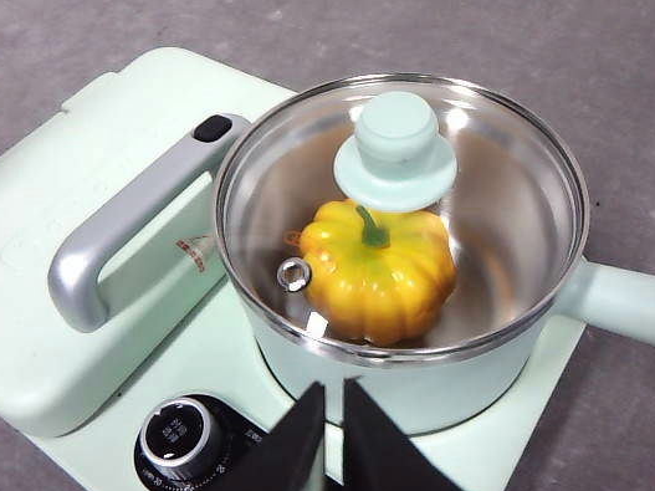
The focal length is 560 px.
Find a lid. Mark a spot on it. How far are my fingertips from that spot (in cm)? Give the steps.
Where the fingertips would meet: pixel (336, 400), depth ≈ 12.3 cm
Lid: pixel (511, 224), depth ≈ 26.0 cm
Ahead = object depth − fingertip depth = 26.0 − 12.3 = 13.7 cm
Right of the fingertips ≈ 8.2 cm
Down from the fingertips ≈ -4.9 cm
Straight-line distance = √(ahead² + right² + down²) = √(13.7² + 8.2² + (-4.9)²) = 16.7 cm
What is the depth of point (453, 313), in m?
0.281
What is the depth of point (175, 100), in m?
0.381
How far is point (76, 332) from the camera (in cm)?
27.6
